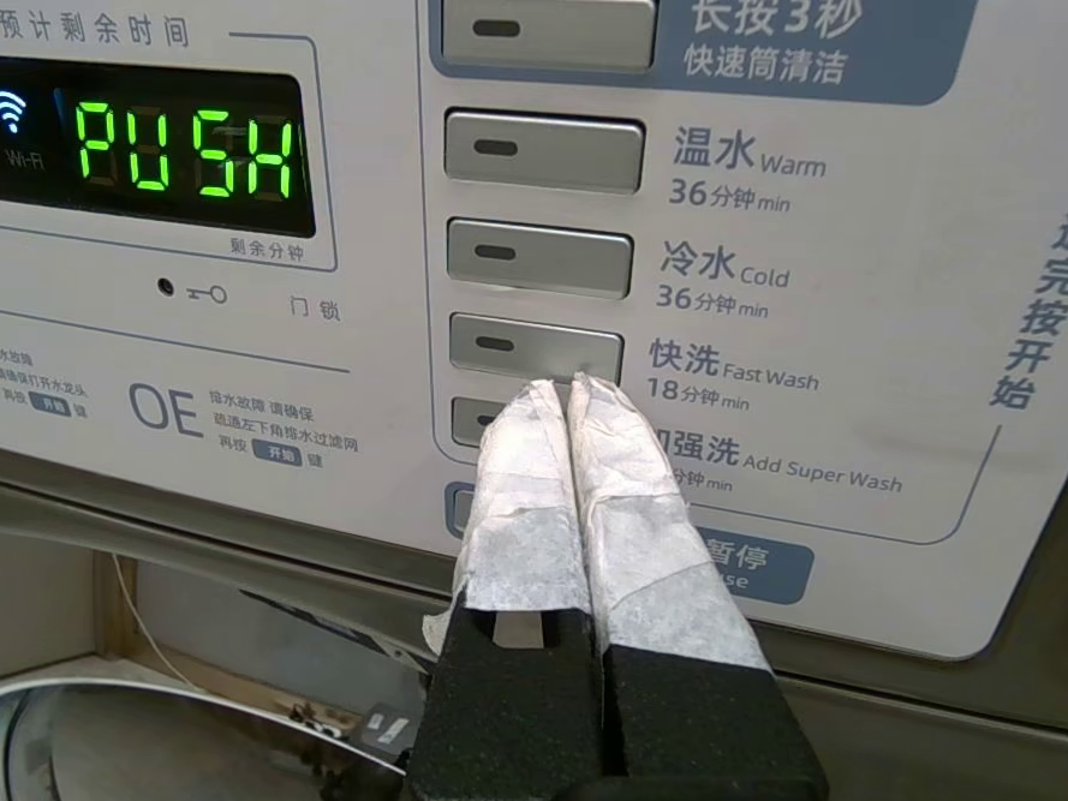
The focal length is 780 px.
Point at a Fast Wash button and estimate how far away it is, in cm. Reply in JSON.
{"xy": [534, 348], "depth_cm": 15.1}
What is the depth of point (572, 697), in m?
0.078
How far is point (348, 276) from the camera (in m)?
0.156
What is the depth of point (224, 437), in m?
0.177
